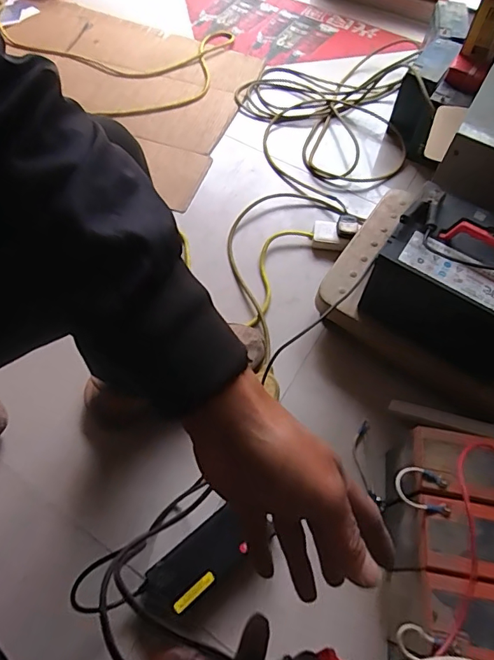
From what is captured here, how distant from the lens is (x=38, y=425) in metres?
0.773

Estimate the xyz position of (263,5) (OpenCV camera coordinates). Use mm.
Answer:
(49, -968, 1244)

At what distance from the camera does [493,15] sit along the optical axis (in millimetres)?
795

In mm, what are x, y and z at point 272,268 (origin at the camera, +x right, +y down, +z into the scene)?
(51, -127, 902)

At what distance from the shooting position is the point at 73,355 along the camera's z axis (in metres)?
0.795

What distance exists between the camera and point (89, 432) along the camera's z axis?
76.6 cm

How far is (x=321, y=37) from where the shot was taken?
1.237 meters

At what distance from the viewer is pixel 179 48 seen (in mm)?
1150

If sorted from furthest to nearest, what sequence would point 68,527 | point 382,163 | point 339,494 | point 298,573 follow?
point 382,163
point 68,527
point 298,573
point 339,494

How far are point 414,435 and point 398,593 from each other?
0.226m

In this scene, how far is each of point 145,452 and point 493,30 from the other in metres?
1.000

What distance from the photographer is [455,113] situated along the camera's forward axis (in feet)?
2.721

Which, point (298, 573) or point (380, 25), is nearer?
point (298, 573)

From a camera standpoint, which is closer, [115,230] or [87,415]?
[115,230]

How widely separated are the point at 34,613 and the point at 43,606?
0.012 m

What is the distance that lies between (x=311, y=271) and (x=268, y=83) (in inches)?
22.01

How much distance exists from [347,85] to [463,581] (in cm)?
107.5

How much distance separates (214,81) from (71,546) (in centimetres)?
101.4

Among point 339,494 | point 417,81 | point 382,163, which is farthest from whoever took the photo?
point 382,163

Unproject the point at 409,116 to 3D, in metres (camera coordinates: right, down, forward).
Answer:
(0.368, -0.487, 0.981)

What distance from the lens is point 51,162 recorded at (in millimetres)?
246

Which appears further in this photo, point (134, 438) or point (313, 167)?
point (313, 167)

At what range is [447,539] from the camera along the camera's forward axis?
0.558 metres
